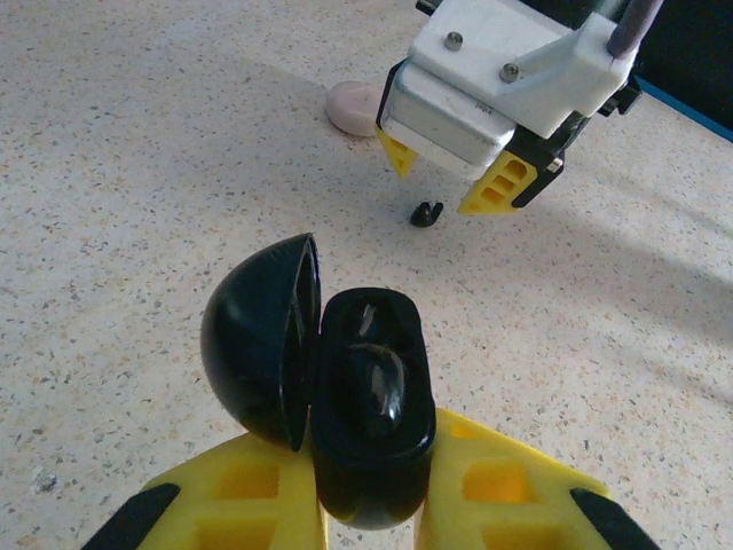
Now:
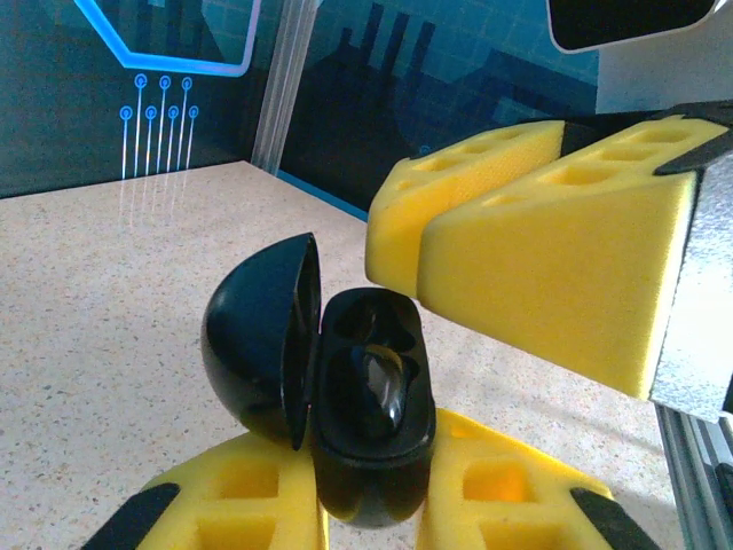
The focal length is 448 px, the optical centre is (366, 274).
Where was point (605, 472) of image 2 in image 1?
[689, 256]
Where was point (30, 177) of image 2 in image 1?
out of view
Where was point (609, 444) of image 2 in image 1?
[701, 231]
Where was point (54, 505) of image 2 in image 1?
[114, 211]
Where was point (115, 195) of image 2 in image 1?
out of view
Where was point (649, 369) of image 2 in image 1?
moved
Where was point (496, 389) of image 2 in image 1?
[580, 163]
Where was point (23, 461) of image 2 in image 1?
[80, 170]
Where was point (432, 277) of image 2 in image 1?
moved
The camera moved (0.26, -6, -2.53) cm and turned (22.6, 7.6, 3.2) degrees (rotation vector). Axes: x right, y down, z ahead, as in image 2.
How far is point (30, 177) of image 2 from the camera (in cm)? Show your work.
In image 1: out of view, so can't triangulate
Estimated depth ≈ 47.8 cm
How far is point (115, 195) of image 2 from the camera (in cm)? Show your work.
In image 1: out of view, so can't triangulate
Estimated depth ≈ 54.0 cm
